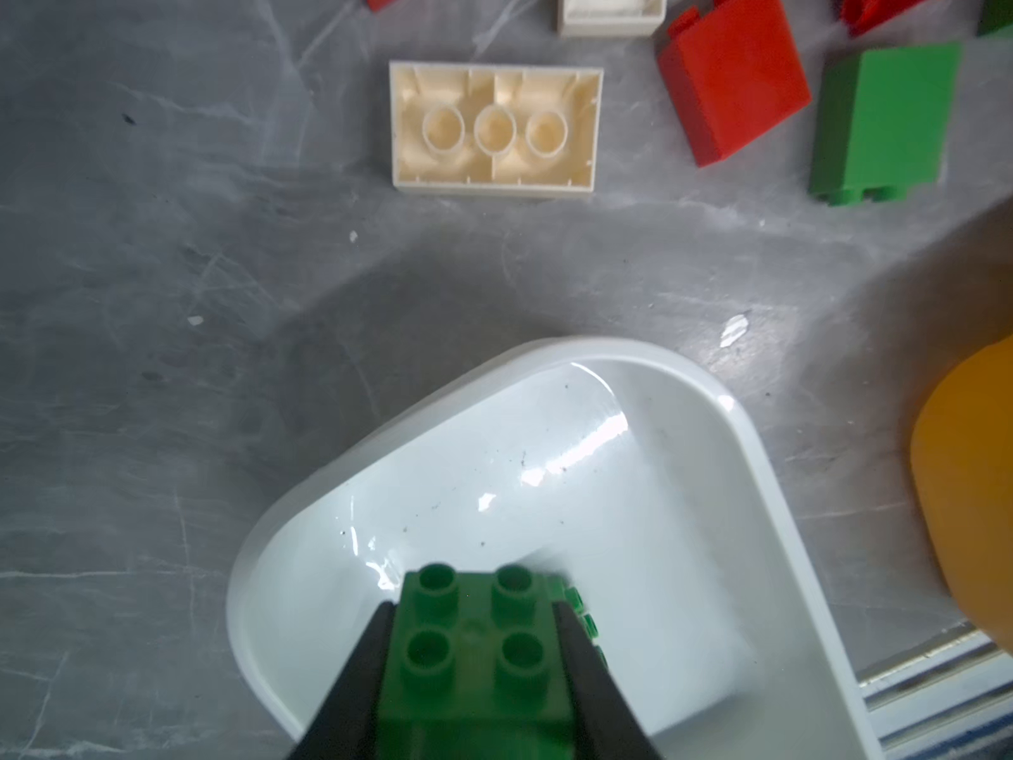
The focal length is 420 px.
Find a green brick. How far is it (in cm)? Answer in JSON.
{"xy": [473, 695], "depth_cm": 6.6}
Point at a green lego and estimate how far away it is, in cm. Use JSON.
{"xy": [887, 90], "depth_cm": 13.9}
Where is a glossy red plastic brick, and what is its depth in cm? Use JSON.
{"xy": [727, 61], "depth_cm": 13.6}
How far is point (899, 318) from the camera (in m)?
0.171
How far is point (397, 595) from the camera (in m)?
0.187
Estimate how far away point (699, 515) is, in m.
0.181
